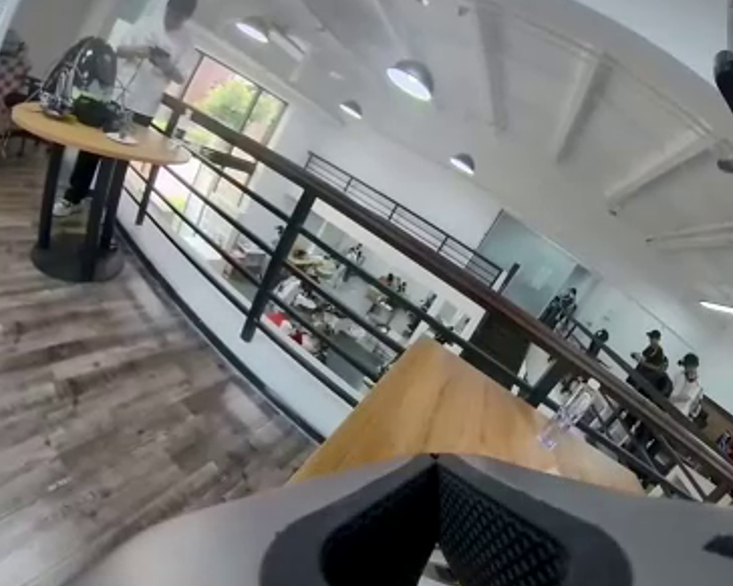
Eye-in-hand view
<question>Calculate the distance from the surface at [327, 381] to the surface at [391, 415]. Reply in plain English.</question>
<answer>It's about 0.90 meters.</answer>
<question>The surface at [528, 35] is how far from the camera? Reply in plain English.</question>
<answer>It's 2.68 meters away.</answer>
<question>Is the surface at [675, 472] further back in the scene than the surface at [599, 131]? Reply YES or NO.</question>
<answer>NO.</answer>
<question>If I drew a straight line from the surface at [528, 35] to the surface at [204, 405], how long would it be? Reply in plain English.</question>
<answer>My estimate is 4.61 meters.</answer>
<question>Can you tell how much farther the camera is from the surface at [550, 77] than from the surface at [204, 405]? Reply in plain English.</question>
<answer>The gap is 1.91 meters.</answer>
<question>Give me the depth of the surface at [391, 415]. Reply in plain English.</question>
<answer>Somewhere near 0.56 meters.</answer>
